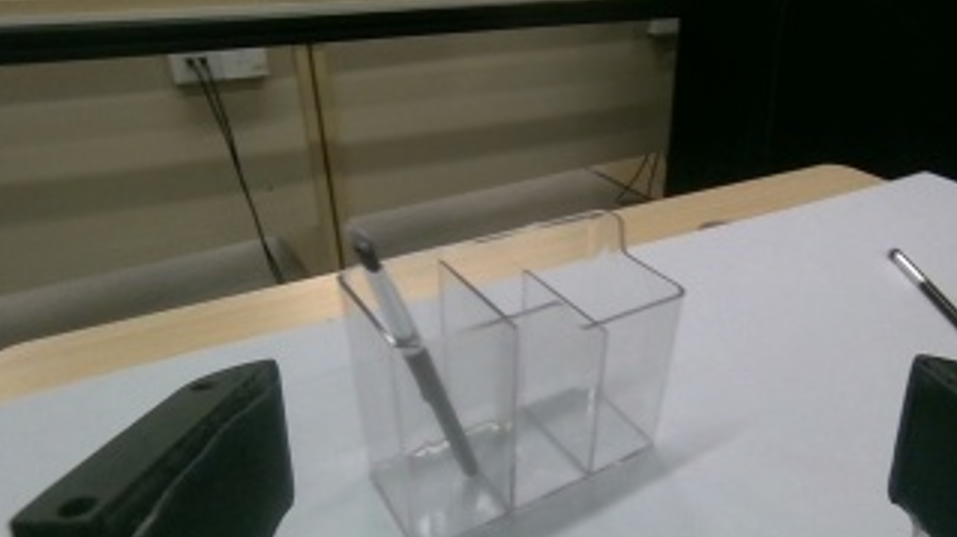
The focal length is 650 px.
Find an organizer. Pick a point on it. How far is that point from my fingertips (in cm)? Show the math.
Where the fingertips would meet: at (581, 385), depth ≈ 11.4 cm
Organizer: at (544, 313), depth ≈ 22.6 cm
Forward = object depth - fingertip depth = 22.6 - 11.4 = 11.2 cm
Right of the fingertips ≈ -0.3 cm
Down from the fingertips ≈ -1.7 cm
Straight-line distance = sqrt(forward^2 + right^2 + down^2) = sqrt(11.2^2 + (-0.3)^2 + (-1.7)^2) = 11.3 cm
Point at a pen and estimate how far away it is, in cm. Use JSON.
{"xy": [901, 259], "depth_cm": 48.1}
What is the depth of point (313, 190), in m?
1.450
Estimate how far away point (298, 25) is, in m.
0.933
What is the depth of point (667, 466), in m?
0.305
